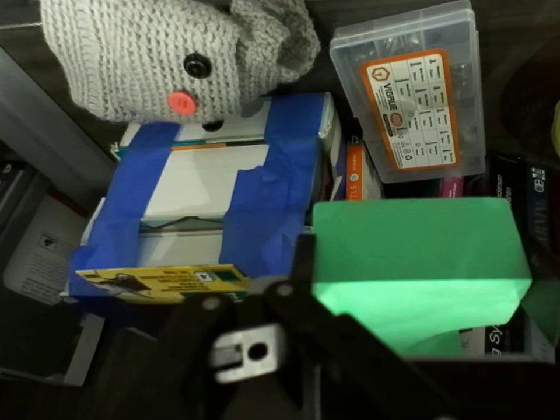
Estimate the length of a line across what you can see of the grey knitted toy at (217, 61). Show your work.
Real size ≈ 19.0 cm
Edge pixels: (59, 61), (312, 61)
Size in the image = 312 − 59 = 253 px
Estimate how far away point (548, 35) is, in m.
0.30
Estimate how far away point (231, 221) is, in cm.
31.5
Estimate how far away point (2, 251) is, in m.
0.46
